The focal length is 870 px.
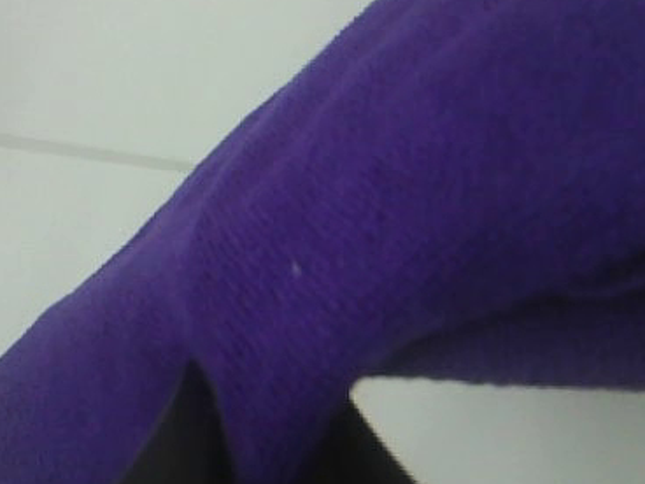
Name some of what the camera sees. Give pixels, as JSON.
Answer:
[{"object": "folded towel", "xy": [474, 192]}]

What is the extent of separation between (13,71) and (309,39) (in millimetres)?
173

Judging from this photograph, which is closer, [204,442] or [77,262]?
[204,442]

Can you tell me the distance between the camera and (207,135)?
47.6 cm

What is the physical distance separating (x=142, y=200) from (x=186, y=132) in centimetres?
4.6

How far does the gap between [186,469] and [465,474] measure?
39.4cm

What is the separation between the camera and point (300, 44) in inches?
19.34

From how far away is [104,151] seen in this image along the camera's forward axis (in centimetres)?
47.4

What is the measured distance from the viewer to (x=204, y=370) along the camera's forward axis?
10.9 cm

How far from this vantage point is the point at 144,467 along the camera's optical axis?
88mm

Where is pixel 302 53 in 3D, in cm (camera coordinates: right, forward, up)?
(-1.1, 49.0, 10.6)

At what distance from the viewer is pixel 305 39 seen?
49.2 centimetres

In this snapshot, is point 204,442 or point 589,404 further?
point 589,404

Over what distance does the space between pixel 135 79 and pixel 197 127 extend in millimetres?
48

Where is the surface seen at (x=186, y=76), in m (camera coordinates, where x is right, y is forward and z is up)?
(-0.077, 0.488, 0.094)

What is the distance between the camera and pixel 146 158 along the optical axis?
47.1 cm

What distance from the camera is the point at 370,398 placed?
48.1 cm
